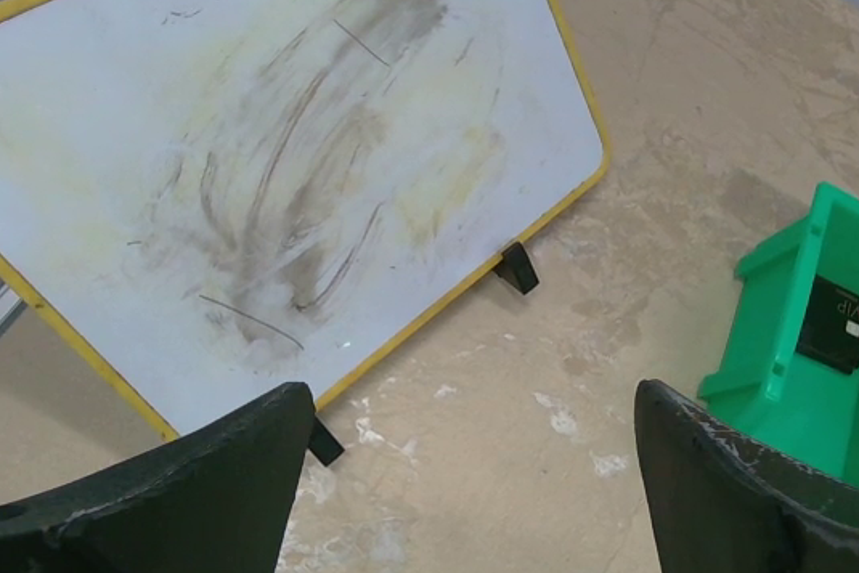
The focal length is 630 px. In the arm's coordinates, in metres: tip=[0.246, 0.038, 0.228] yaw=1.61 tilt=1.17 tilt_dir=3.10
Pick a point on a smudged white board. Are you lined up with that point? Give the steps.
Smudged white board: at (267, 138)
Spot straight below the gripper: (410, 457)
Offset right in the image ≈ -0.079 m
Offset up in the image ≈ 0.132 m
Image right, in the arm's axes = (cos(yaw), sin(yaw)) = (cos(1.61), sin(1.61)) = (-0.039, 0.999)
Image up, in the arm's axes = (-sin(yaw), cos(yaw)) = (-0.999, -0.039)
Move = offset right * image right + offset up * image up = -0.079 * (-0.039, 0.999) + 0.132 * (-0.999, -0.039) = (-0.129, -0.084) m
New position = tip + move = (0.246, 0.038) + (-0.129, -0.084) = (0.117, -0.046) m
Distance to move = sqrt((-0.129)^2 + (-0.084)^2) = 0.154 m
Lined up (within 0.02 m)? 0.154 >= 0.02, so no
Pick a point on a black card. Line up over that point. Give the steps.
Black card: at (835, 328)
Spot straight below the gripper: (410, 457)
Offset right in the image ≈ 0.283 m
Offset up in the image ≈ 0.089 m
Image right, in the arm's axes = (cos(yaw), sin(yaw)) = (cos(1.61), sin(1.61)) = (-0.039, 0.999)
Image up, in the arm's axes = (-sin(yaw), cos(yaw)) = (-0.999, -0.039)
Move = offset right * image right + offset up * image up = 0.283 * (-0.039, 0.999) + 0.089 * (-0.999, -0.039) = (-0.100, 0.279) m
New position = tip + move = (0.246, 0.038) + (-0.100, 0.279) = (0.146, 0.317) m
Distance to move = sqrt((-0.100)^2 + 0.279^2) = 0.296 m
Lined up already (within 0.02 m)? 0.296 >= 0.02, so no
